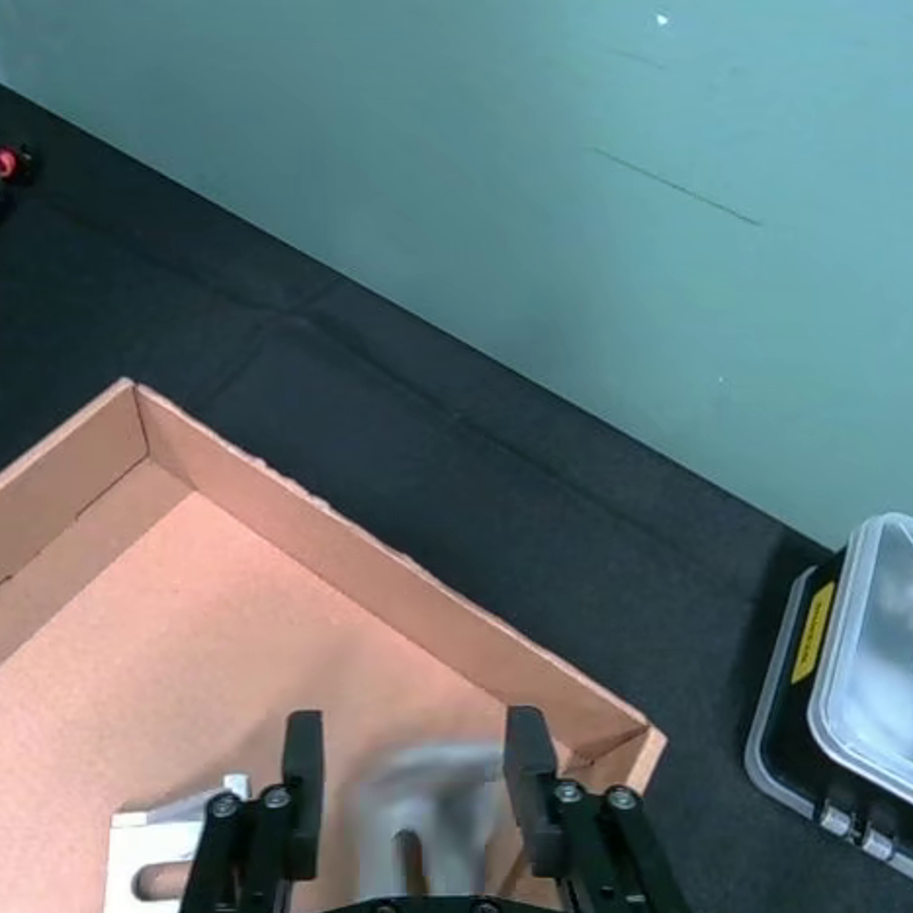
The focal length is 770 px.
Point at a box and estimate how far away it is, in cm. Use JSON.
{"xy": [865, 741], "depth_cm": 20.5}
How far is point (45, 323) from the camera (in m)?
0.324
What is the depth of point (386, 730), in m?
0.240
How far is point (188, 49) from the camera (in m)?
0.698
